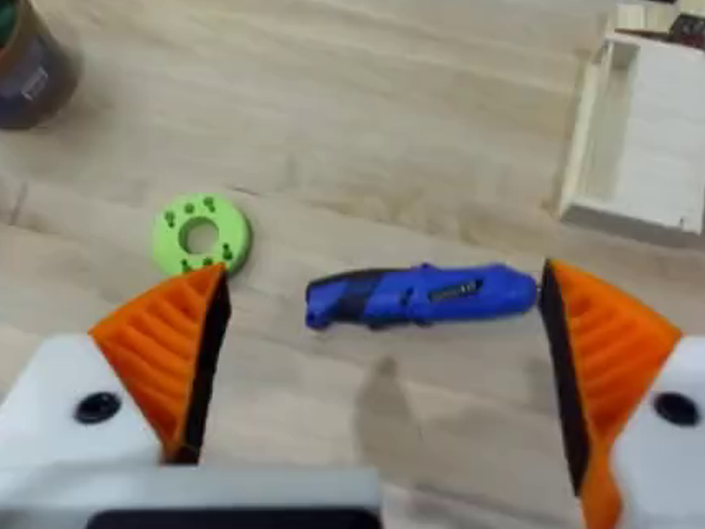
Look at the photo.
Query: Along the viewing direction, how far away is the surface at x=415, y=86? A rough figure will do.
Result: 0.61 metres.
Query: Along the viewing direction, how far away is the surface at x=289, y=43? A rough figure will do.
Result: 0.63 metres.
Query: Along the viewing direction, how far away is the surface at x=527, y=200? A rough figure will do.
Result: 0.58 metres.
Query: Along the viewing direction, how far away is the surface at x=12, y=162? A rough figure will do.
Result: 0.62 metres.
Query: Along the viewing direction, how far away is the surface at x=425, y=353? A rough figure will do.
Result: 0.55 metres.
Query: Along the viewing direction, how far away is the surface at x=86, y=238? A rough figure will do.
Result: 0.59 metres.
